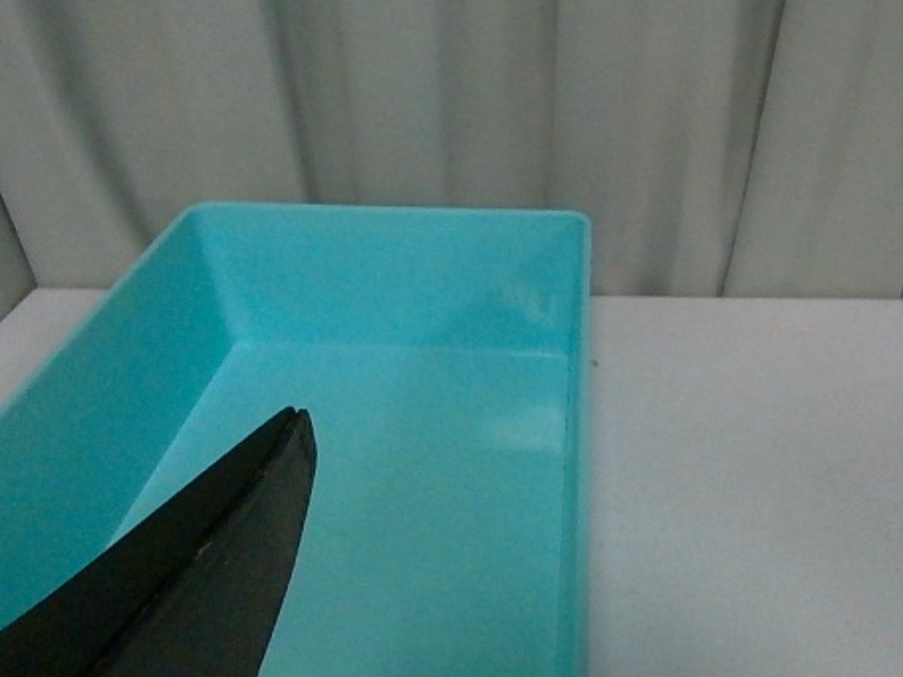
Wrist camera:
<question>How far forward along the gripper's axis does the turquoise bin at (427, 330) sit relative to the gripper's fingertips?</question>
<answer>approximately 33.7 centimeters</answer>
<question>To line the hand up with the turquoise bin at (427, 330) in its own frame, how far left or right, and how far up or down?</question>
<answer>8.6 centimeters left; 23.1 centimeters down</answer>
